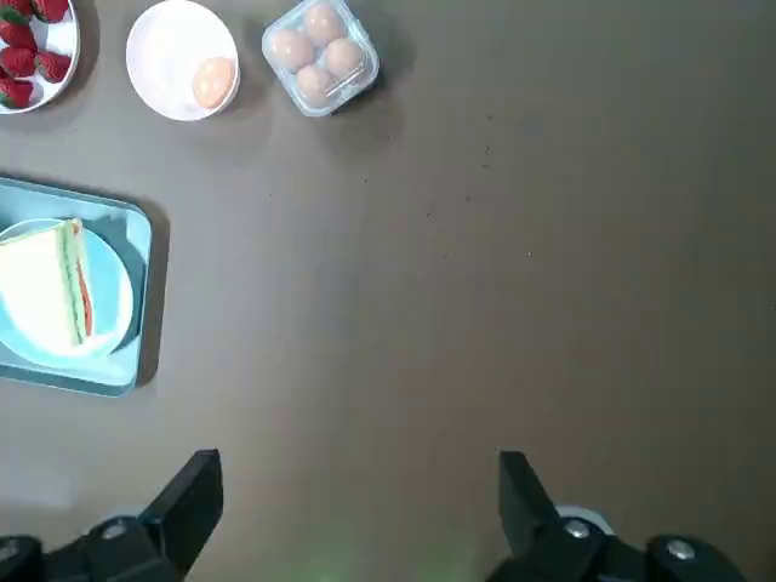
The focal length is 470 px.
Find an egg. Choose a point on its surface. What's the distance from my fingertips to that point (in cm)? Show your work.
Where the fingertips would meet: at (363, 457), depth ≈ 15.6 cm
Egg: at (292, 49), depth ≈ 48.0 cm
Forward = object depth - fingertip depth = 48.0 - 15.6 = 32.4 cm
Right of the fingertips ≈ -9.1 cm
Down from the fingertips ≈ -30.6 cm
Distance = sqrt(forward^2 + right^2 + down^2) = sqrt(32.4^2 + (-9.1)^2 + (-30.6)^2) = 45.5 cm
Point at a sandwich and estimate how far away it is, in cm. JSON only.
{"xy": [44, 278], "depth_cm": 53.3}
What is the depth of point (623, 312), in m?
0.592
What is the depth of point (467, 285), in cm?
58.5
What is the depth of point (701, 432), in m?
0.623
